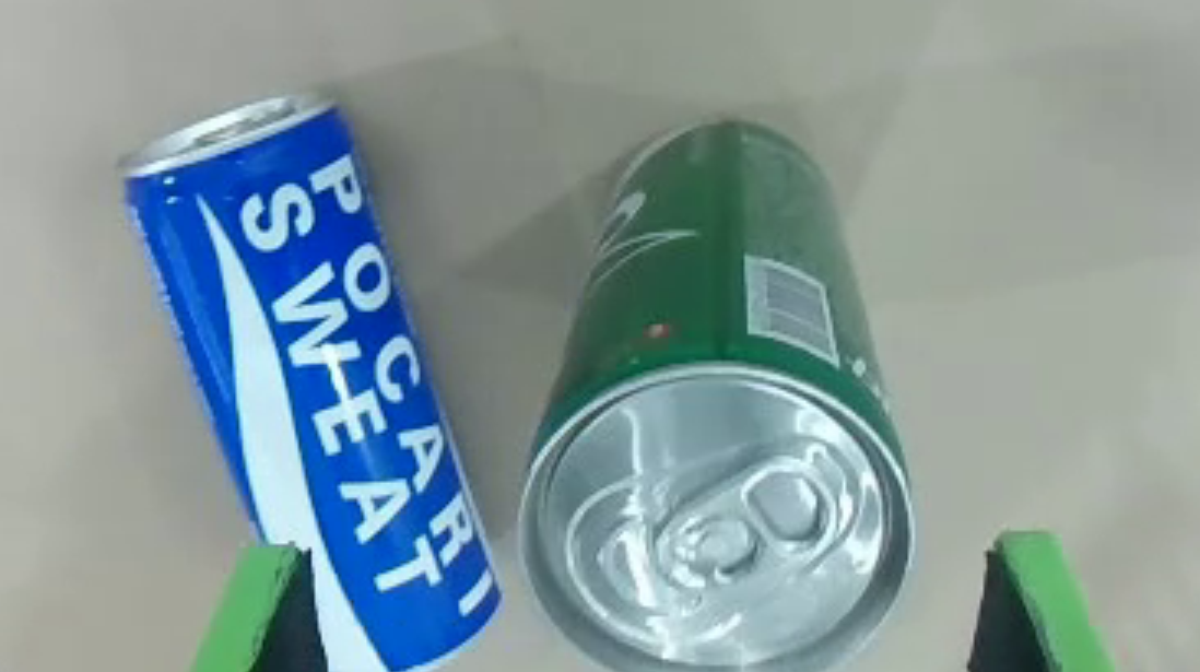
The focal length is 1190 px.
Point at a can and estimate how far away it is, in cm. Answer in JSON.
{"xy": [254, 214], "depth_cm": 23.5}
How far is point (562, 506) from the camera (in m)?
0.150
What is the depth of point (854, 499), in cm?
14.4
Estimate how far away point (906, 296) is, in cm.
26.8
